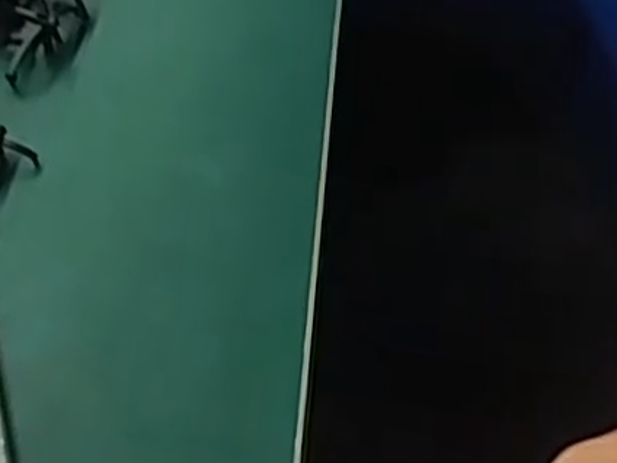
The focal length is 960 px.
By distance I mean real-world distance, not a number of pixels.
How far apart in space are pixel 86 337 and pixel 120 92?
0.133m

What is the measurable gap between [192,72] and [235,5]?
0.048 m

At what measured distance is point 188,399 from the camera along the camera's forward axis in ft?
1.053

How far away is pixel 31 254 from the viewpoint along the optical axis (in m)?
0.365

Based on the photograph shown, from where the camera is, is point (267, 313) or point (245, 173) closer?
point (267, 313)

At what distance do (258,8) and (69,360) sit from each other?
19.5 centimetres

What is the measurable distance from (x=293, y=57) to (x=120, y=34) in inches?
3.62

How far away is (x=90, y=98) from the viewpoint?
425 millimetres

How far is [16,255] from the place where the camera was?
0.365m

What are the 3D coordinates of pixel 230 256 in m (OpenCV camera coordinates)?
(-0.028, 0.009, 0.351)

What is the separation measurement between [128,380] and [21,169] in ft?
0.390

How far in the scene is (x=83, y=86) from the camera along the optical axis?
1.421 feet

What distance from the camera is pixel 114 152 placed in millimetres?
400

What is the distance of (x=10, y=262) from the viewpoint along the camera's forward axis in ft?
1.187

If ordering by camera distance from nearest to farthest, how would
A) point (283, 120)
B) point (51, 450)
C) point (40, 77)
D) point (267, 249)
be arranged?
1. point (51, 450)
2. point (267, 249)
3. point (283, 120)
4. point (40, 77)

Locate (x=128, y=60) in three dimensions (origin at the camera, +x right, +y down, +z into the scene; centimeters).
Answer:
(-8.3, -7.9, 44.1)

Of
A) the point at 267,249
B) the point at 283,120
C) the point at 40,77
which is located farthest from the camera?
the point at 40,77

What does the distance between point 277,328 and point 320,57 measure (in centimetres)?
13.2

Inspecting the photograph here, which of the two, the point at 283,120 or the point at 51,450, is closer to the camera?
the point at 51,450

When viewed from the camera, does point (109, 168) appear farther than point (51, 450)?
Yes

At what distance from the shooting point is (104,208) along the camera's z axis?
1.239 feet

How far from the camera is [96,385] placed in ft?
1.066

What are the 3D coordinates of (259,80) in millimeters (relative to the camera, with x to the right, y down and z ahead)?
(-21, -64, 406)
